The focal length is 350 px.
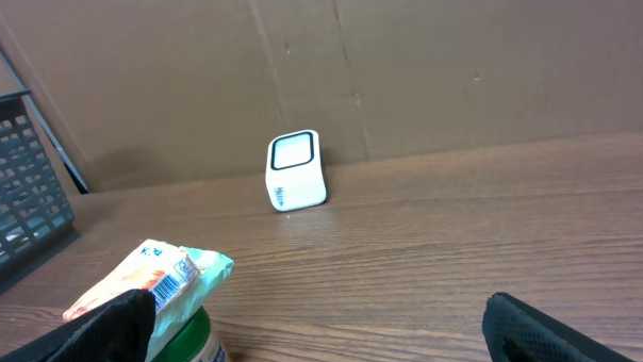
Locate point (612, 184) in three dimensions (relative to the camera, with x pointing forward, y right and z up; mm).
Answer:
(407, 346, -4)

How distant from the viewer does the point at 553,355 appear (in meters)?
0.067

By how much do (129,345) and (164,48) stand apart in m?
0.718

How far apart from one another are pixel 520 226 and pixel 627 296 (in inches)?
4.63

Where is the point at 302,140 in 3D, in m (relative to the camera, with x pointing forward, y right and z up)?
(0.586, -0.031, 0.069)

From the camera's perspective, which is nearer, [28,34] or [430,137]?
[430,137]

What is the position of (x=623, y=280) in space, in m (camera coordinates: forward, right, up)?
(0.290, 0.256, -0.084)

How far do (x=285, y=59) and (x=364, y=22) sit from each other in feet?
0.499

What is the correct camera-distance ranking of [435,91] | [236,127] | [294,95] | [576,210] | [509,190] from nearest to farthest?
[576,210] → [509,190] → [435,91] → [294,95] → [236,127]

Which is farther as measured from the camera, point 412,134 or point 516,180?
point 412,134

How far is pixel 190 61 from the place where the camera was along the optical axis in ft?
2.213

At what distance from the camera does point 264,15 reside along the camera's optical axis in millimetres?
588

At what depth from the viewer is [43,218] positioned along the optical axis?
60.4 cm

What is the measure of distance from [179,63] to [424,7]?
1.539 feet

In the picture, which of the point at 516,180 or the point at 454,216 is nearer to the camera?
the point at 454,216

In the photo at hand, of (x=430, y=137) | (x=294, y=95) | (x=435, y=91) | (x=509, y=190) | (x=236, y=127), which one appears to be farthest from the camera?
(x=236, y=127)

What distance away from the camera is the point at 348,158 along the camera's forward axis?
2.197 ft

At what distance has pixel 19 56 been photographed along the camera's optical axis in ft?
2.657

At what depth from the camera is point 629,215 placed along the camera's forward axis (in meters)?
0.355

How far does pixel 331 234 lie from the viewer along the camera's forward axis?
465mm

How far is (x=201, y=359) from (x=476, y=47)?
1.749ft

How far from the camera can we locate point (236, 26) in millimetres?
612

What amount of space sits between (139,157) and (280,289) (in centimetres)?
62.8
